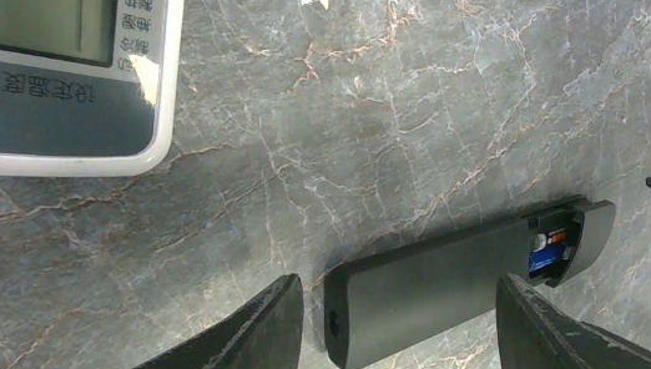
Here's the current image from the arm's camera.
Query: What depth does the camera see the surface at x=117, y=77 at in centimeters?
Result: 12cm
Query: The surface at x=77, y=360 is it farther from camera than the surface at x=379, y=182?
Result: no
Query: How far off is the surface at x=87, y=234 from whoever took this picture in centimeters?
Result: 14cm
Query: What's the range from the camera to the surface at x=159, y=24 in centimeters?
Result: 12cm
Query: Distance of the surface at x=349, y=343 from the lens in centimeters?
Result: 18cm
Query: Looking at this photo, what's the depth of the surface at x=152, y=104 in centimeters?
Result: 12cm
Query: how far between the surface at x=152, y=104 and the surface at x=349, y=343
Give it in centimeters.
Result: 10cm
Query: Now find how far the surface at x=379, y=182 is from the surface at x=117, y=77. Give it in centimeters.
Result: 9cm
